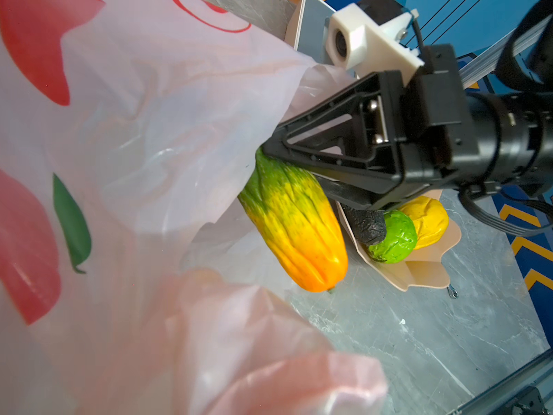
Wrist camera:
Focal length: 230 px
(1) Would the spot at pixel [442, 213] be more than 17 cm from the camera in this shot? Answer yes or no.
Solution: yes
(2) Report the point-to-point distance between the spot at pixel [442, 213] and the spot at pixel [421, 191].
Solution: Straight line: 24.4 cm.
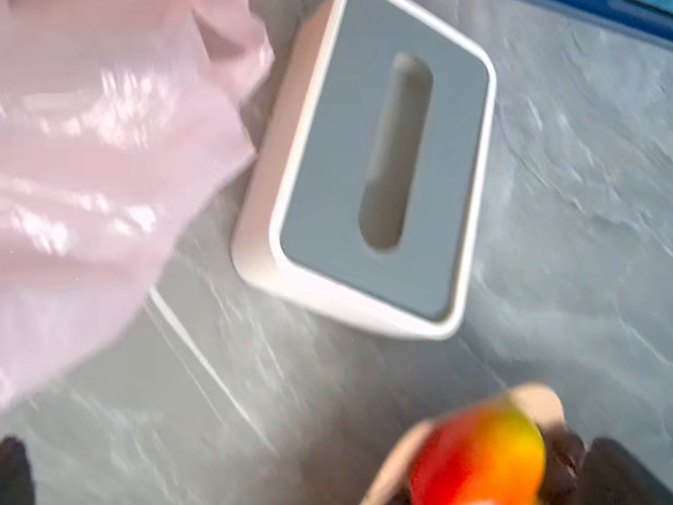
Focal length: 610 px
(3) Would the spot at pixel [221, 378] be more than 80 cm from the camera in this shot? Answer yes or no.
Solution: no
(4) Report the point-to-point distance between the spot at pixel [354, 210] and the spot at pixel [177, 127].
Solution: Straight line: 11.0 cm.
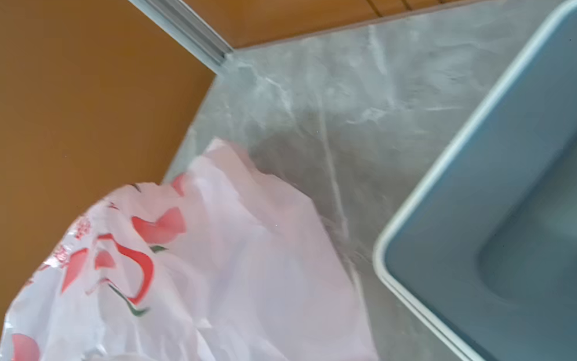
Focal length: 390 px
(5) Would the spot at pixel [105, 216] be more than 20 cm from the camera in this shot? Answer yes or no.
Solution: yes
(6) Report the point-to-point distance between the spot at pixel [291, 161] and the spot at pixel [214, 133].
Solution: Straight line: 19.5 cm.
